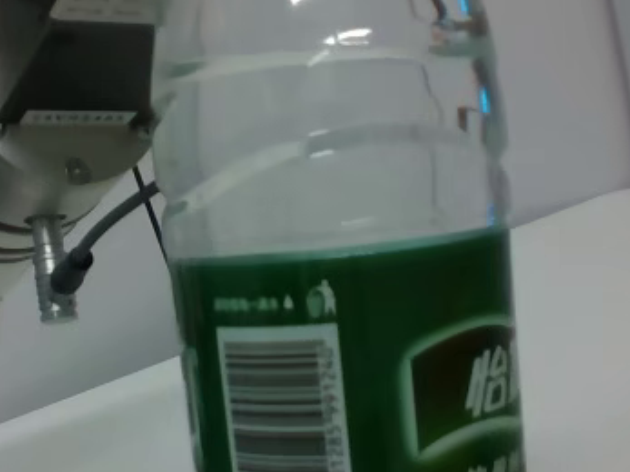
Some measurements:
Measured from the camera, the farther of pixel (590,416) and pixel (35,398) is pixel (35,398).
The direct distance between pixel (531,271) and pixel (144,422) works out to 27 centimetres.
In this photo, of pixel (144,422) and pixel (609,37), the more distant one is pixel (609,37).
